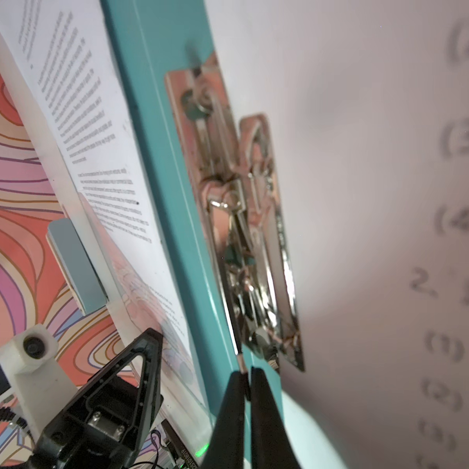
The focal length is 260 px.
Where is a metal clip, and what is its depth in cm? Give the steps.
Pixel: (265, 279)
Endpoints: (206, 62), (279, 351)
Size in pixels = √((279 - 206)² + (351 - 62)²) = 298 px
Real size ≈ 7.9 cm
Depth = focal length × real size / size in pixels = 260 × 7.9 / 298 = 6.9 cm
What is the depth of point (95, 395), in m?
0.21
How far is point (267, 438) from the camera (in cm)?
6.3
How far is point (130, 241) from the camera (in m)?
0.19
